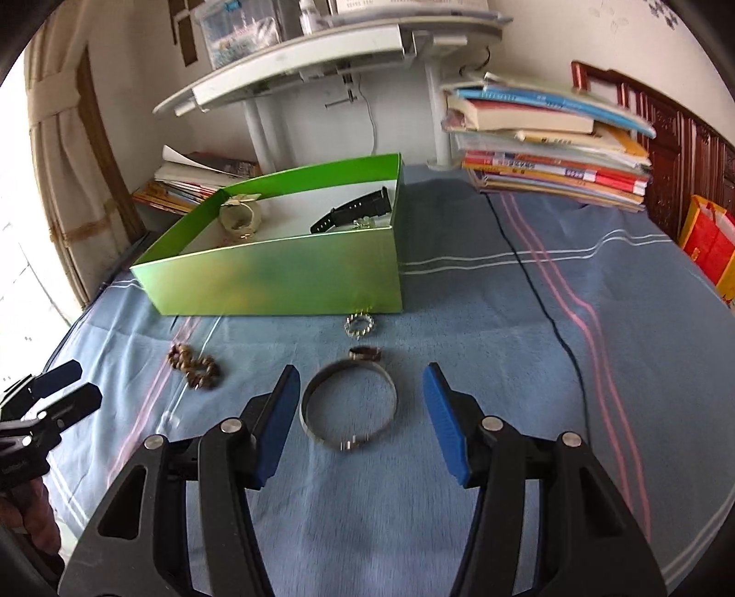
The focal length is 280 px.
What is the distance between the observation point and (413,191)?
372mm

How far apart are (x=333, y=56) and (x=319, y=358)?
28.2cm

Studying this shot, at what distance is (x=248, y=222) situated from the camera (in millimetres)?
373

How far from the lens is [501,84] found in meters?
0.22

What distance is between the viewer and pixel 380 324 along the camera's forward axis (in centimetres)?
20.8

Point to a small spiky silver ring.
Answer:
[361,325]

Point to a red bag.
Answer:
(708, 248)

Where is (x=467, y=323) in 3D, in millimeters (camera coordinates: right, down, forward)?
(75, 18, 193)

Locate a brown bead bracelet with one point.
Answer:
(193, 365)

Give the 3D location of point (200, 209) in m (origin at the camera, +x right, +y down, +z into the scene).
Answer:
(-0.225, -0.123, 0.328)

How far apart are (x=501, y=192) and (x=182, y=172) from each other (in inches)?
20.73

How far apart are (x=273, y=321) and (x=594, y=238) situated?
0.35 m

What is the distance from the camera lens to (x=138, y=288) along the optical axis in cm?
34.0

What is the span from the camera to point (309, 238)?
0.17 m

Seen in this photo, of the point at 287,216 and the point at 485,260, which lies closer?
the point at 485,260

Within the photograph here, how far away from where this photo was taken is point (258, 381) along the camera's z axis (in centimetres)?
18.6

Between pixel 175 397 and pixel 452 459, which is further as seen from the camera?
pixel 175 397

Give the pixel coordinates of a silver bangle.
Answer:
(349,409)

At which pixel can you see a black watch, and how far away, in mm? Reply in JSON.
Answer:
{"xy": [354, 214], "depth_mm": 327}

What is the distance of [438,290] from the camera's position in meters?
0.22

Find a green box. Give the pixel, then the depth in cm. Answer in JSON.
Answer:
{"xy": [276, 280], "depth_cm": 20.4}

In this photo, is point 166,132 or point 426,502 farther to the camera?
point 166,132

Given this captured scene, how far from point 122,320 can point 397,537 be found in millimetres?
401
